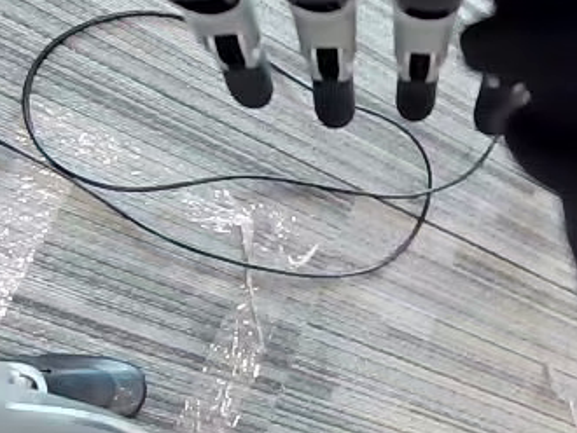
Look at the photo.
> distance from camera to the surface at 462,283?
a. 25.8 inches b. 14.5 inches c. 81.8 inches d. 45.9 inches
a.
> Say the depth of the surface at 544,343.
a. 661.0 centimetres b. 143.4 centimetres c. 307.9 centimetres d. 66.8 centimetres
d.
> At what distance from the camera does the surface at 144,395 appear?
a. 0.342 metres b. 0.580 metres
b.
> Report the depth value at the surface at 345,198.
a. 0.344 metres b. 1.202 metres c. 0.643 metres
c.
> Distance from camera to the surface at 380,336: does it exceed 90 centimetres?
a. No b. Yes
a.
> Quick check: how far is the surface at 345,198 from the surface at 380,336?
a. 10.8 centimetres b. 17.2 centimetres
b.
